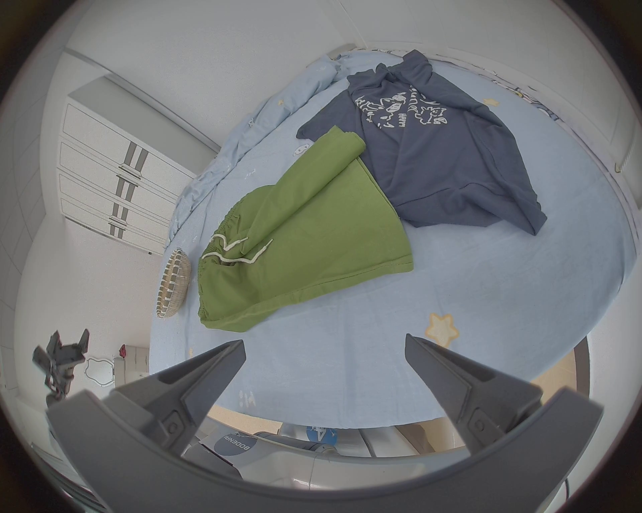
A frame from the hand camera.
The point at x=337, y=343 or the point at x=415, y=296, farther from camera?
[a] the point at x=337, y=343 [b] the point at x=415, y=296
a
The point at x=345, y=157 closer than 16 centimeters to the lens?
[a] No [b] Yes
a
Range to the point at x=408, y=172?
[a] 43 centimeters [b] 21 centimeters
b
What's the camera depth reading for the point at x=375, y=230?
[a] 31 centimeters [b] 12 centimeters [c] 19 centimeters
c
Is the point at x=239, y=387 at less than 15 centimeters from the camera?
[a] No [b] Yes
a
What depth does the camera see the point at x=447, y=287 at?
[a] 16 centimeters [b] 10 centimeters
a
